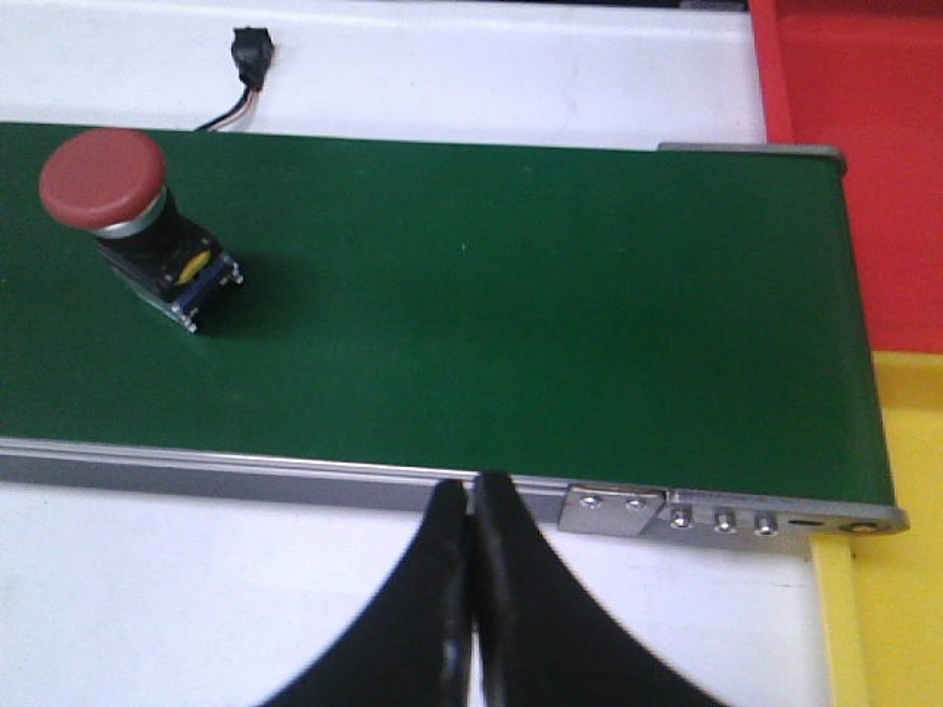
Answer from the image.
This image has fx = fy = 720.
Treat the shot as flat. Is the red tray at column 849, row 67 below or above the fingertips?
The red tray at column 849, row 67 appears above the fingertips in the shot.
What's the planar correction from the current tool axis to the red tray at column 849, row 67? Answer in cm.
21.6 cm right and 6.8 cm up.
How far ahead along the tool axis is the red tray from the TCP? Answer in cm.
35.6 cm more.
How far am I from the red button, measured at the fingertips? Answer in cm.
About 17.2 cm from the red button.
